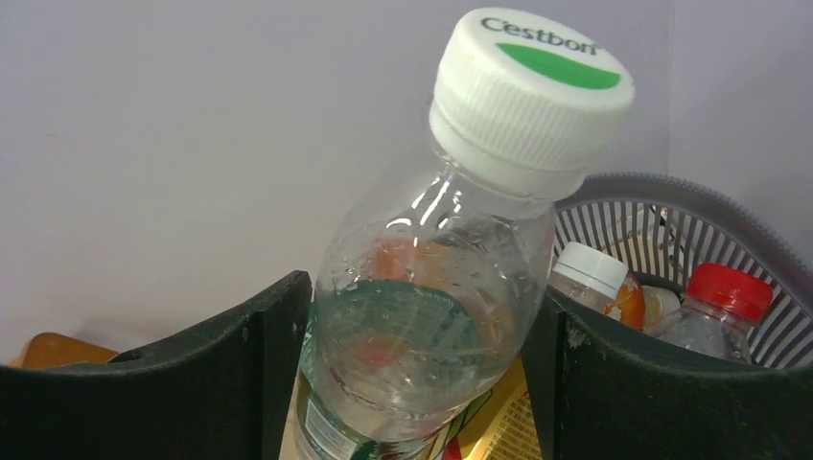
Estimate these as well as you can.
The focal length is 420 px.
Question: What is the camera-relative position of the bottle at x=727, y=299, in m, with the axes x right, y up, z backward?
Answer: (0.147, -0.030, -0.192)

